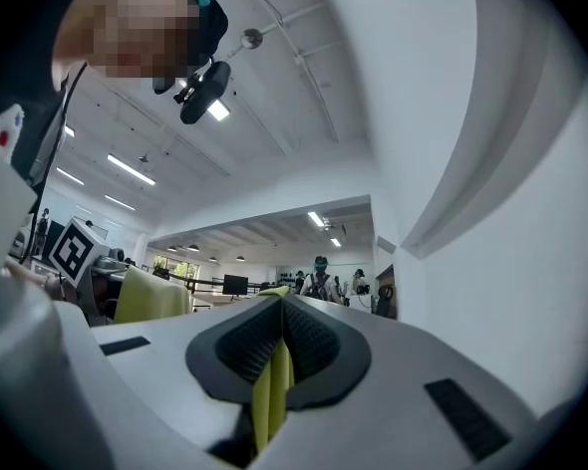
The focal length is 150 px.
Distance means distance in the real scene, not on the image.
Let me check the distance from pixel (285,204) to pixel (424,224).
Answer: About 1.67 m
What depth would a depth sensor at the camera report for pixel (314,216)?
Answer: About 3.87 m
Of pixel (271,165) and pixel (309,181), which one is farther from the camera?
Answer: Pixel (271,165)
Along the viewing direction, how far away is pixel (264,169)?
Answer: About 2.55 m
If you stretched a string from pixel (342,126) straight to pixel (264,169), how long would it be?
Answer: About 1.49 m
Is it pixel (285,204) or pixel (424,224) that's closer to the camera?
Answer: Pixel (424,224)
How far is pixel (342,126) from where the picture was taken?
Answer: About 1.77 m
